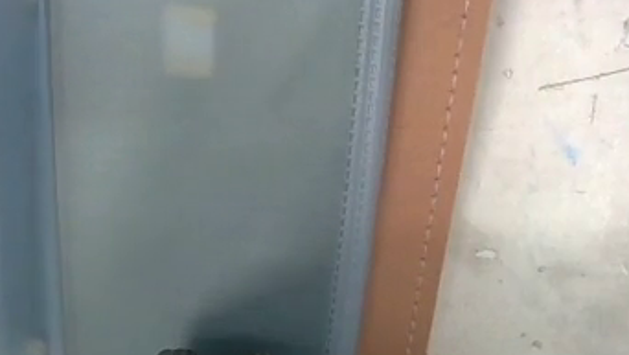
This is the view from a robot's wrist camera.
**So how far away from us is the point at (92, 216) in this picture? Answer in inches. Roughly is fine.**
It's roughly 6 in from the lens.

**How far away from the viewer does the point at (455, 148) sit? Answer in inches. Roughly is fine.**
Looks like 5 in.

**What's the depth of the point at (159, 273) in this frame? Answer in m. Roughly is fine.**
Looks like 0.15 m.

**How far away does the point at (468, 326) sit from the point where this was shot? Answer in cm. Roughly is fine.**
About 15 cm.

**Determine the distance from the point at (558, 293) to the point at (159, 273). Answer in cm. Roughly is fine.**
7 cm or so.

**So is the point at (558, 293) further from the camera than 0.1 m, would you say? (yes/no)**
yes

